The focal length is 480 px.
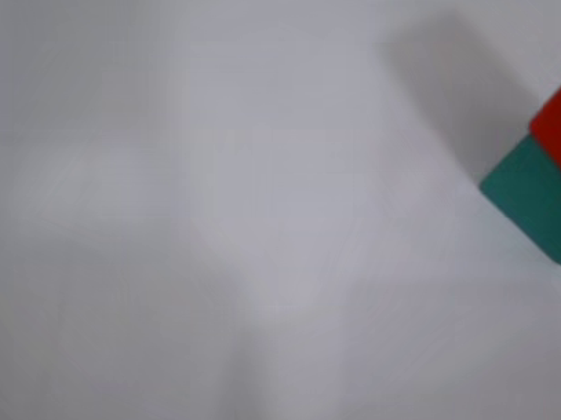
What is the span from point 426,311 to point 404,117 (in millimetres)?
65

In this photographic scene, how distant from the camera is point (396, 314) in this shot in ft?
0.480

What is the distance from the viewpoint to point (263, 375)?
0.138 m

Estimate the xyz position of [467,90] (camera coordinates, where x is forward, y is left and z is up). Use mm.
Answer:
(173, -64, 41)

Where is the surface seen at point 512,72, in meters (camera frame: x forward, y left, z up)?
(0.176, -0.080, 0.048)

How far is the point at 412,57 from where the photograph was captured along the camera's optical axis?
0.174 m

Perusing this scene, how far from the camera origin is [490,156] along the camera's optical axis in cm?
16.7

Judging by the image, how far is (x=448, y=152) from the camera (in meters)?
0.165

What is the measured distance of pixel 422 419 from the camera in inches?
5.42

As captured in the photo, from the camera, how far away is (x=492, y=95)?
0.567 ft

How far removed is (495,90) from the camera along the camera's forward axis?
0.174 metres

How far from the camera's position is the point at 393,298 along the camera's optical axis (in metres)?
0.148

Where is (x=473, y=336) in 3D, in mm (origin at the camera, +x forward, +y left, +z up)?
(146, -57, -38)
